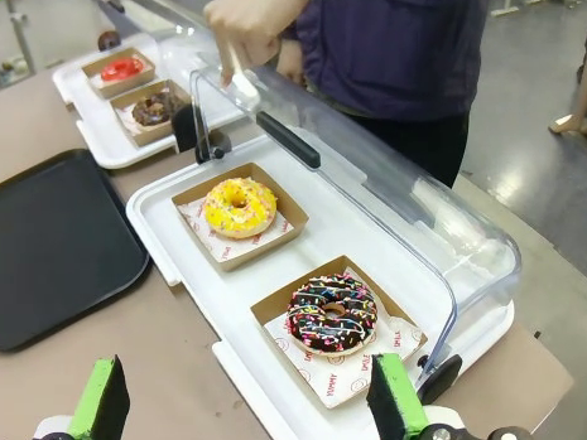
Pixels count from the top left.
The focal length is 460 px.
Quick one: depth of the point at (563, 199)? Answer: 179.9 centimeters
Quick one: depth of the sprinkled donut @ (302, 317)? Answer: 45.8 centimeters
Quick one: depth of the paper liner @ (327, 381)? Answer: 43.3 centimeters
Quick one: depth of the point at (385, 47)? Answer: 66.7 centimeters
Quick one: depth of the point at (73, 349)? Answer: 47.3 centimeters
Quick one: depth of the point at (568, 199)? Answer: 179.7 centimeters
